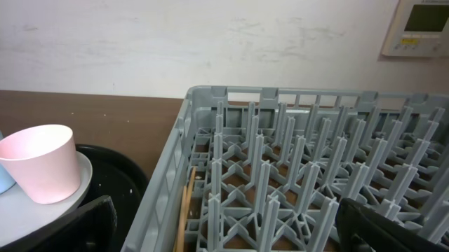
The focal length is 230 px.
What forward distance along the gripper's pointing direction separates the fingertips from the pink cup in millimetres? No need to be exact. 140
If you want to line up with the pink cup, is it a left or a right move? left
